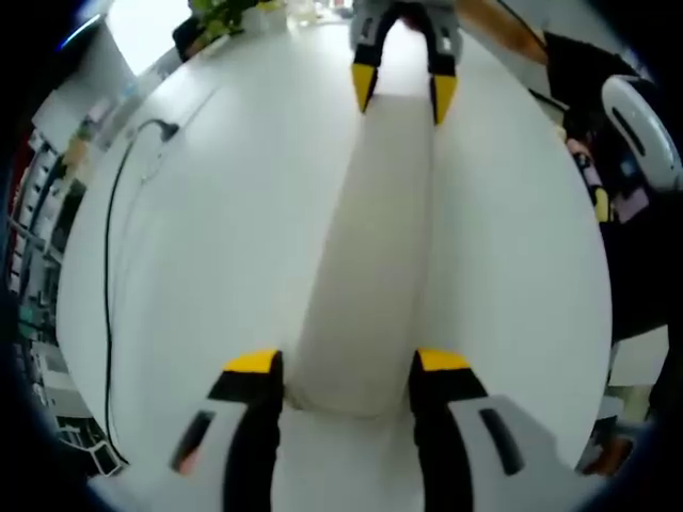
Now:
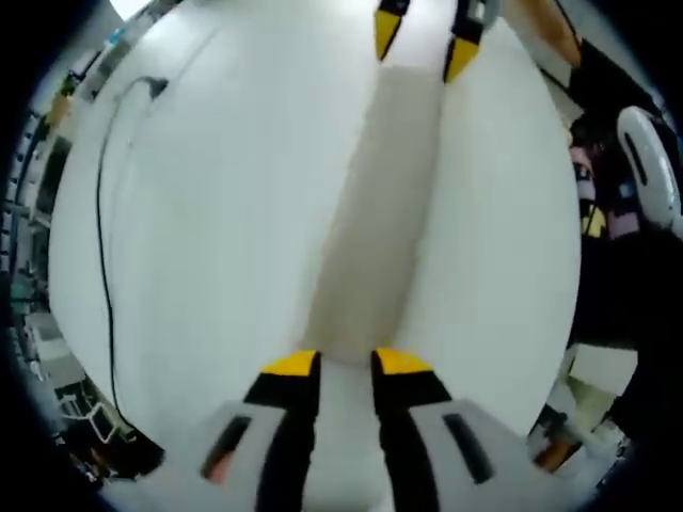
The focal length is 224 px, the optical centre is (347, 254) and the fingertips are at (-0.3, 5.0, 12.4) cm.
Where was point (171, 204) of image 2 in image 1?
[177, 234]
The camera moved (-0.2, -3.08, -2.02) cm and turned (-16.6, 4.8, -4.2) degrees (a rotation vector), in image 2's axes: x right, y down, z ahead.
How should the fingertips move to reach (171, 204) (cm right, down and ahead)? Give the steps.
Match in image 1: (177, 234)
Lens distortion: too large to triangulate
Depth ≈ 16.2 cm
Right of the camera ≈ -17.0 cm
Down from the camera ≈ -4.8 cm
From the fingertips = (right, down, depth) − fingertips = (-17.0, -4.8, 16.2) − (-0.3, 5.0, 12.4) = (-16.7, -9.8, 3.8) cm
Between the fingers? no
